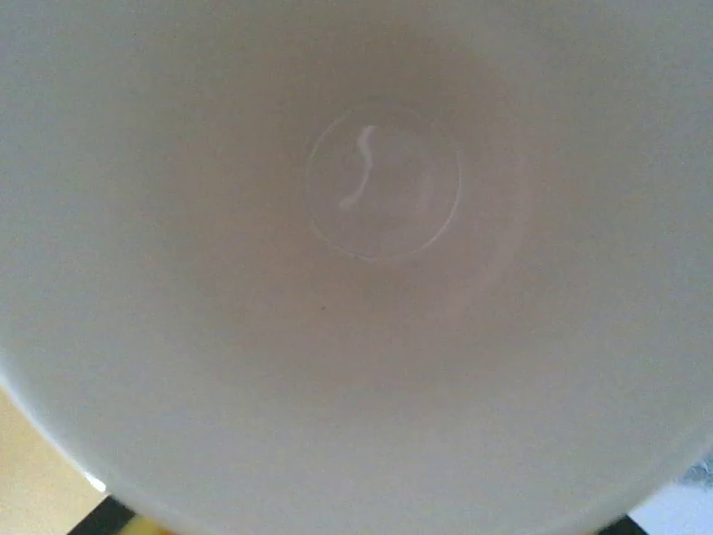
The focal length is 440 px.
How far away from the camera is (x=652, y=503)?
0.526 feet

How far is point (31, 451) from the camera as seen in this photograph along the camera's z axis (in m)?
0.176

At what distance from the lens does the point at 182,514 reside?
4.8 centimetres
